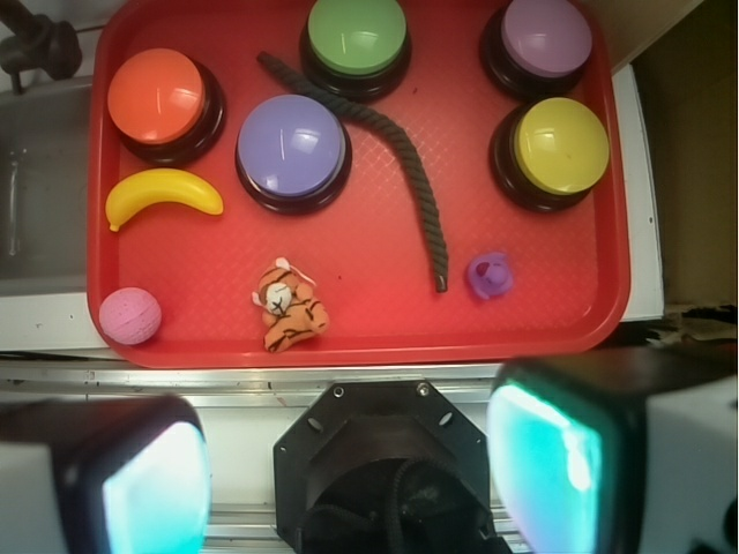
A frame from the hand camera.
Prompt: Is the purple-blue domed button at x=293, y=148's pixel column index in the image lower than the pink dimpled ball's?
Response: no

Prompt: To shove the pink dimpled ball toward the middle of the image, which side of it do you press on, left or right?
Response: left

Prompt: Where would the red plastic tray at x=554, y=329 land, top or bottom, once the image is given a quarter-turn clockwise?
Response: bottom

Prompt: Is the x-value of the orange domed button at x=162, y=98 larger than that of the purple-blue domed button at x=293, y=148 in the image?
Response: no

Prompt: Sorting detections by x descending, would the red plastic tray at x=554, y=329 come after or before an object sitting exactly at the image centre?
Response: before

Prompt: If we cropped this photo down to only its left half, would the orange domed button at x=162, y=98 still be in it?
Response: yes

